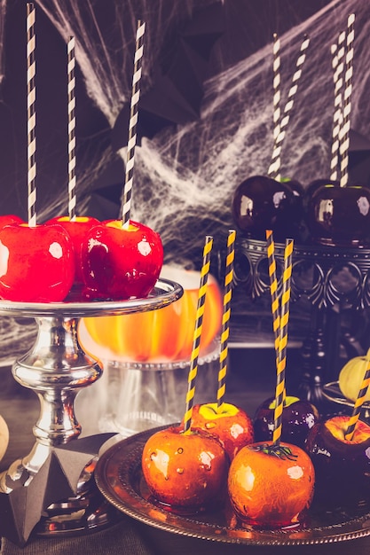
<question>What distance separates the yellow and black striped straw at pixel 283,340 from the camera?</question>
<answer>about 97.4 cm</answer>
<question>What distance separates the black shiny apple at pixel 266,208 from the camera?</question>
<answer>about 115.8 cm</answer>
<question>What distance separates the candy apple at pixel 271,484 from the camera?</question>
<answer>about 91.7 cm</answer>
